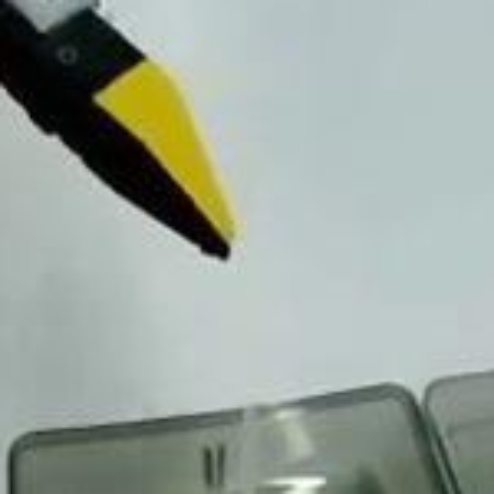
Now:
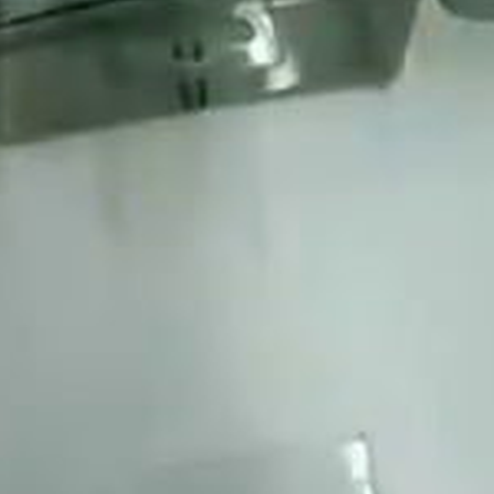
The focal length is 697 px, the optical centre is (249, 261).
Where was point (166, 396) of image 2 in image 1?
out of view
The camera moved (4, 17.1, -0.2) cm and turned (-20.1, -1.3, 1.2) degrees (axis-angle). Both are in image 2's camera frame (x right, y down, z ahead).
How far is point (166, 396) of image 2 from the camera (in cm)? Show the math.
Same point in image 1: out of view, so can't triangulate
Depth by eye ≈ 15.1 cm
